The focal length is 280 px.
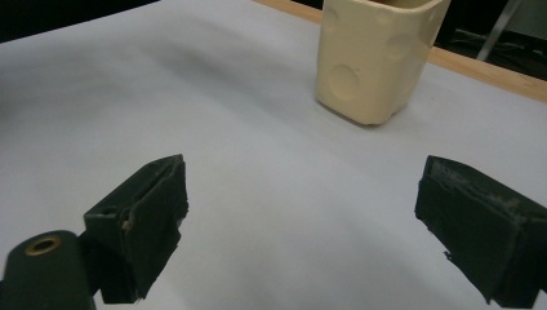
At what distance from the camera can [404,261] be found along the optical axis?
180 millimetres

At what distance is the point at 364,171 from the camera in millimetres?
233

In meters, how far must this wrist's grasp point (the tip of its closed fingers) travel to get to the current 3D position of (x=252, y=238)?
0.097

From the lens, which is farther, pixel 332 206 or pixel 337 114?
pixel 337 114

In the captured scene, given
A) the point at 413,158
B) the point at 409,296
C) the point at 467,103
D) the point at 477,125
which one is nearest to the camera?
the point at 409,296

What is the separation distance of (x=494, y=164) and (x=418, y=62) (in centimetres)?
10.8

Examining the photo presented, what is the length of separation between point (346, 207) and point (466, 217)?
0.451ft

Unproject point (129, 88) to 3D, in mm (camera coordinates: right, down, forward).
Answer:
(-163, -77, 319)

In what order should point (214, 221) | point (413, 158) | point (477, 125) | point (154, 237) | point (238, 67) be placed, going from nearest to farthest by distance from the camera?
point (154, 237) → point (214, 221) → point (413, 158) → point (477, 125) → point (238, 67)

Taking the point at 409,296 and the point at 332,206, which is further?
the point at 332,206

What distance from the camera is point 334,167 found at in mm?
236

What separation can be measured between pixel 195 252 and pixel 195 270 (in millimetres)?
12

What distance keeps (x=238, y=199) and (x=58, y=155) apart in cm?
17.1

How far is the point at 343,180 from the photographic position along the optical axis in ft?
0.744

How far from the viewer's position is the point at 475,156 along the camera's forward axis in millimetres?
242

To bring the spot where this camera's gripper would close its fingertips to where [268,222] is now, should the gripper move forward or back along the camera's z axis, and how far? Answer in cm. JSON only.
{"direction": "forward", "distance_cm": 8.8}

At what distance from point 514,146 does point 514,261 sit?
0.252 meters

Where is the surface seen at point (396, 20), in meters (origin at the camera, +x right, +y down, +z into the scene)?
(0.086, -0.094, 0.192)

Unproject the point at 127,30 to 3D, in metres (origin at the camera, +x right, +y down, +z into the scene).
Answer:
(-0.223, -0.192, 0.426)

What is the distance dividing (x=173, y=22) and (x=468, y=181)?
18.82 inches

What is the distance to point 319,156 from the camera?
0.244m

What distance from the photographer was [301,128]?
0.270 meters

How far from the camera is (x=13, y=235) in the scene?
19.5 centimetres

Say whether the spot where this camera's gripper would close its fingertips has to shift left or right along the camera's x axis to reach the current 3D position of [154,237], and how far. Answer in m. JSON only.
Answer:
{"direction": "left", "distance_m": 0.040}

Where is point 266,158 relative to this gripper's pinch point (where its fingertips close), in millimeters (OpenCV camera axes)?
(-14, -6, 132)

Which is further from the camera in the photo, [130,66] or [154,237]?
[130,66]

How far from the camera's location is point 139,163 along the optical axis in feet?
0.790
